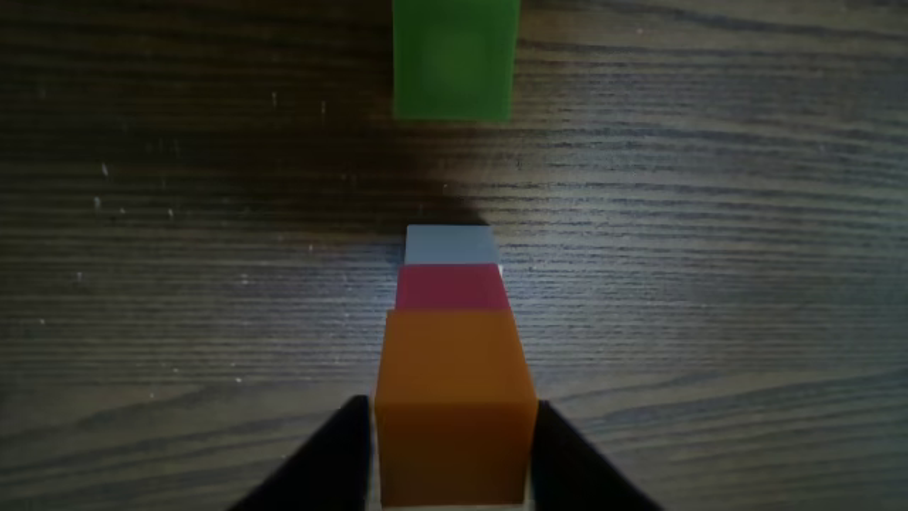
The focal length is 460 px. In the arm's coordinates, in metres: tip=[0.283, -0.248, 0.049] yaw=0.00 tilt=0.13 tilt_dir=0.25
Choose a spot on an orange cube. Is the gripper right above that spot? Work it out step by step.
Orange cube: at (456, 395)
Going straight down, the gripper lands at: (445, 426)
Offset right in the picture ≈ 0.001 m
Offset up in the picture ≈ 0.018 m
Picture right, in the arm's axes = (cos(yaw), sin(yaw)) = (cos(0.00), sin(0.00)) = (1.000, 0.000)
Picture up, in the arm's axes = (-sin(yaw), cos(yaw)) = (0.000, 1.000)
Move = offset right × picture right + offset up × picture up = 0.001 × (1.000, 0.000) + 0.018 × (0.000, 1.000) = (0.001, 0.018) m
Goal = tip + move = (0.283, -0.248) + (0.001, 0.018) = (0.284, -0.230) m
Length of the move = √(0.001² + 0.018²) = 0.018 m
Lined up (within 0.02 m)? 0.018 < 0.02, so yes
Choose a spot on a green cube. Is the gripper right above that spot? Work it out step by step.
Green cube: at (456, 34)
Going straight down, the gripper lands at: (445, 426)
Offset right in the picture ≈ 0.006 m
Offset up in the picture ≈ 0.075 m
Picture right, in the arm's axes = (cos(yaw), sin(yaw)) = (cos(0.00), sin(0.00)) = (1.000, 0.000)
Picture up, in the arm's axes = (-sin(yaw), cos(yaw)) = (0.000, 1.000)
Move = offset right × picture right + offset up × picture up = 0.006 × (1.000, 0.000) + 0.075 × (0.000, 1.000) = (0.006, 0.075) m
Goal = tip + move = (0.283, -0.248) + (0.006, 0.075) = (0.289, -0.173) m
Length of the move = √(0.006² + 0.075²) = 0.075 m
Lined up (within 0.02 m)? 0.075 ≥ 0.02, so no
